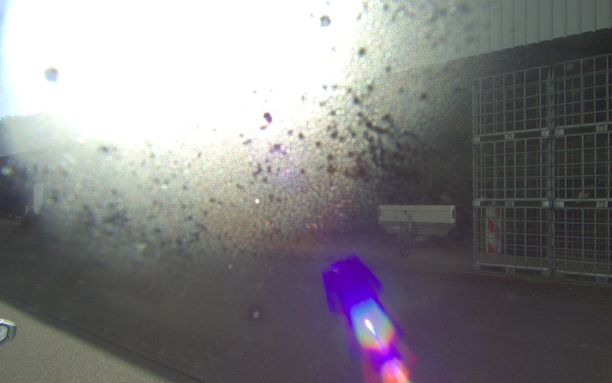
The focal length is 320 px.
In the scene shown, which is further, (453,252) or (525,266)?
(453,252)

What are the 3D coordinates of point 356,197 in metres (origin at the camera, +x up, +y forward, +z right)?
(-0.21, 12.12, 1.89)

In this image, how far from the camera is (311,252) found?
816 cm

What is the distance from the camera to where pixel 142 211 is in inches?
577

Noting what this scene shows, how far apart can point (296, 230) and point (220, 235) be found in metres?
2.90

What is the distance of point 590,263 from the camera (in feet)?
16.9

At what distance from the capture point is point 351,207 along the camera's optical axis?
10.8 m

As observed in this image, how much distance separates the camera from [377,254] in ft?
25.9

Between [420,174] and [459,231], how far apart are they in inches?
480

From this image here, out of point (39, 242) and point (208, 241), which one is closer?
point (208, 241)

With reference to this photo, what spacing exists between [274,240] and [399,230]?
3955 millimetres

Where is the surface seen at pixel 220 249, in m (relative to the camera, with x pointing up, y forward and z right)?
(-1.55, 8.94, -2.37)

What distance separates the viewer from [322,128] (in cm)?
1688

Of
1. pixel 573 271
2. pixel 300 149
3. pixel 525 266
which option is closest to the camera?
pixel 573 271

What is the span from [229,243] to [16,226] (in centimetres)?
1411

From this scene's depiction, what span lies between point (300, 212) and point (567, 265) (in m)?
6.47

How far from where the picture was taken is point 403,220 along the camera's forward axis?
8246mm

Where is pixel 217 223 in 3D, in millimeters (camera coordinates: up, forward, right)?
(-1216, 12902, -3517)

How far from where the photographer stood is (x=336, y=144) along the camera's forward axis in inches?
784

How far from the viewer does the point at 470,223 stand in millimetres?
11968

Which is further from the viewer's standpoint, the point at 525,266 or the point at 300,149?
the point at 300,149

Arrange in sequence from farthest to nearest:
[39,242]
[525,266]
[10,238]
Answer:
[10,238], [39,242], [525,266]

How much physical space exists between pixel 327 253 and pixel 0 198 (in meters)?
27.8
